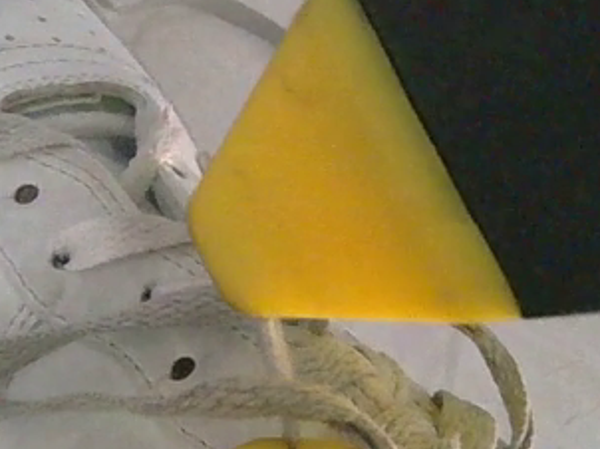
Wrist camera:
Is point (251, 358) in front of point (328, 277), as seen from the camera? Reply YES or NO.
NO.

Let me know the depth of point (555, 354). Report lengths in centimetres. Just the number.
28.8

Quick check: how far is point (32, 281) from point (539, 446)? Report lengths in centimetres. Just the number.
20.1

depth from camera for point (86, 241)
Report lengths in centimetres. Just the number.
11.6

